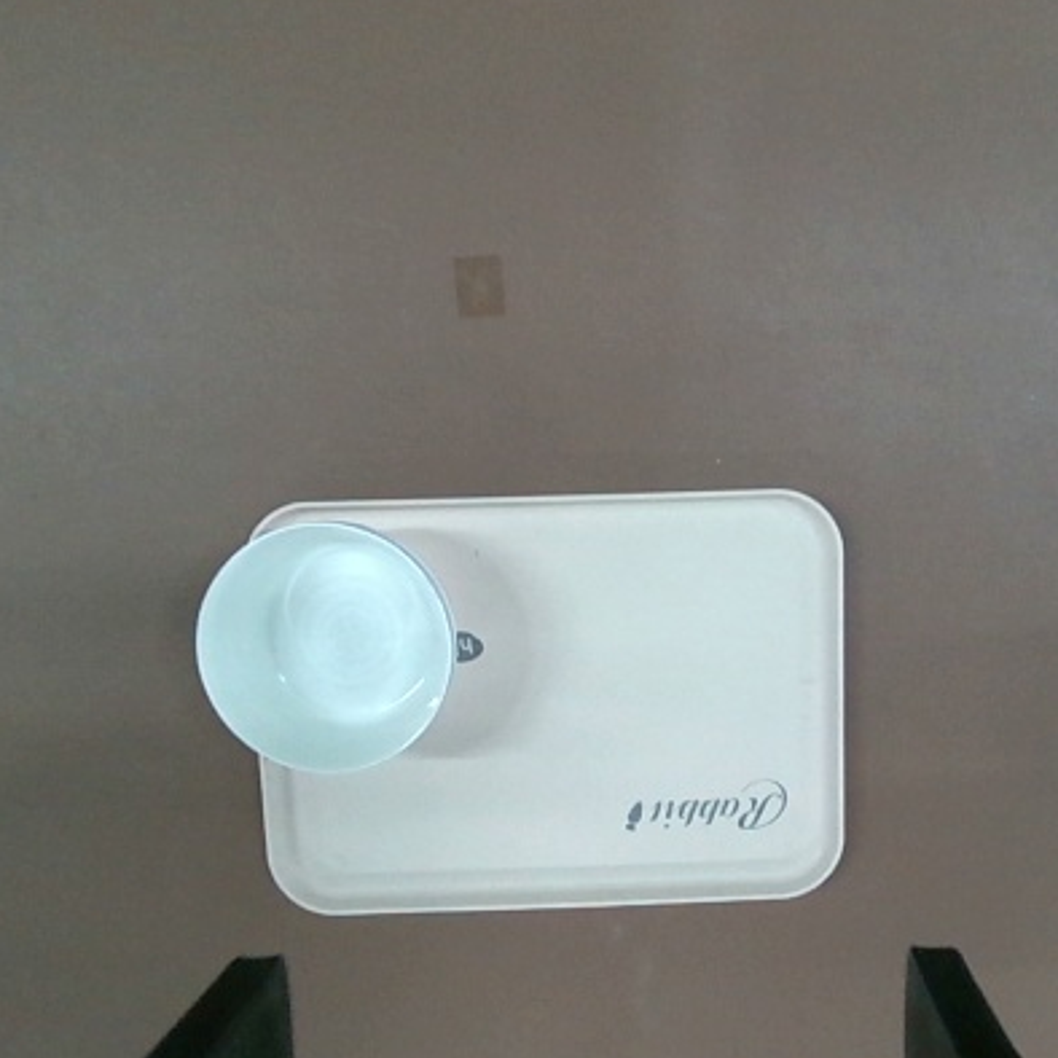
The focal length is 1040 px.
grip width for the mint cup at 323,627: 12.0 centimetres
